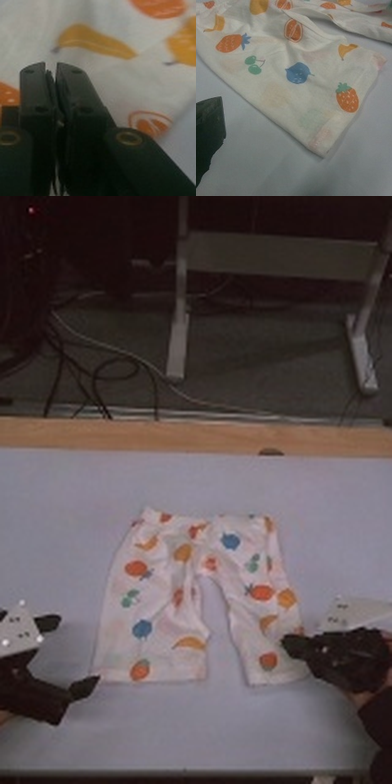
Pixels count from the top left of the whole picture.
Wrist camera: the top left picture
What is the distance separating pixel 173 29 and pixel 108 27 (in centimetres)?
3.3

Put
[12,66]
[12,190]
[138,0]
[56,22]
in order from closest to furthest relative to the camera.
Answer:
[12,190] < [12,66] < [56,22] < [138,0]

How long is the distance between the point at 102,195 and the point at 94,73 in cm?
7.3

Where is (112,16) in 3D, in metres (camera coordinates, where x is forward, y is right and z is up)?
(0.167, 0.007, 0.043)

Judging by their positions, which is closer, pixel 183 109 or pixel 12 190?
pixel 12 190

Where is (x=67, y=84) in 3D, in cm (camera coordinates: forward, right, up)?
(9.2, -0.9, 0.4)

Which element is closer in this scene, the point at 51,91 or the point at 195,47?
the point at 51,91

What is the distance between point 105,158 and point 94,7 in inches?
4.34

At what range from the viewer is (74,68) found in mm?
105

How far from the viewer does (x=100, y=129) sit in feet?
0.261

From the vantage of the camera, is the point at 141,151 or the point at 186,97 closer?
the point at 141,151

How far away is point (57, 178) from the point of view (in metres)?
0.085

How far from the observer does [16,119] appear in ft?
0.282

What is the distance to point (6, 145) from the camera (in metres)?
0.070

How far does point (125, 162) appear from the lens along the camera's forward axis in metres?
0.069

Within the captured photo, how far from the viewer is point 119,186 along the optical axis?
6.7 centimetres

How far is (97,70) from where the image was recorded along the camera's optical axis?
5.65 inches

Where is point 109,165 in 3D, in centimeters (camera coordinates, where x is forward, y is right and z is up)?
(7.2, 0.2, -1.5)

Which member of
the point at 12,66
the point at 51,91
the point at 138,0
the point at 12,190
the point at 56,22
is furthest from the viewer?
the point at 138,0

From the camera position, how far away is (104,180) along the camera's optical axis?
0.076 m

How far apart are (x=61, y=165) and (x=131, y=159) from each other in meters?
0.022

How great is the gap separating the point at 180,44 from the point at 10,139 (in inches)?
4.63
